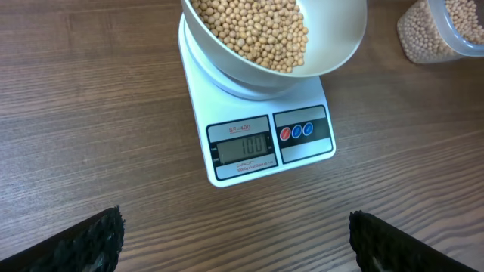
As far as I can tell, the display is twenty-five centimetres from the camera.
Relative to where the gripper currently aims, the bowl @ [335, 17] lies nine centimetres right and seven centimetres up.
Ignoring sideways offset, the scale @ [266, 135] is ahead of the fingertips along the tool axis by sixteen centimetres.
